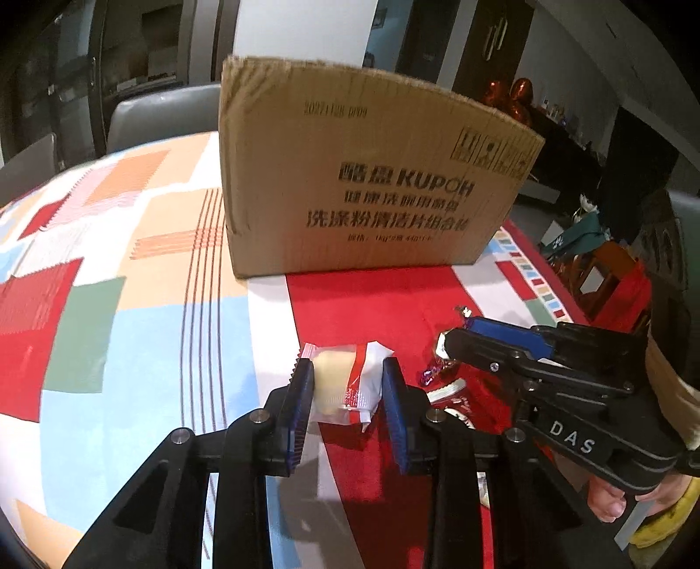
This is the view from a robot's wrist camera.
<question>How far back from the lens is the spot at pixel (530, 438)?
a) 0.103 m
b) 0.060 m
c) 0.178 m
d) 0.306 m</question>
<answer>b</answer>
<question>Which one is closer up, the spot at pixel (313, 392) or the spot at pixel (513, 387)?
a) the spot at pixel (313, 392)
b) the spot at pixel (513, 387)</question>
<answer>b</answer>
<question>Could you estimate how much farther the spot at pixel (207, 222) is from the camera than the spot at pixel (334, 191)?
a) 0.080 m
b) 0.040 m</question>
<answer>a</answer>
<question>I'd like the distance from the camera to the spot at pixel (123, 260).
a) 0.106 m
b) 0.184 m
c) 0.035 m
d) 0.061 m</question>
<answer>b</answer>
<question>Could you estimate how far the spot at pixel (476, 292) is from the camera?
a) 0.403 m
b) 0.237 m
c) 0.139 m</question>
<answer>b</answer>
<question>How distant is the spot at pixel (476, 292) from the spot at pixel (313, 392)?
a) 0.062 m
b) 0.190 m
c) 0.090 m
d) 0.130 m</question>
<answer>b</answer>
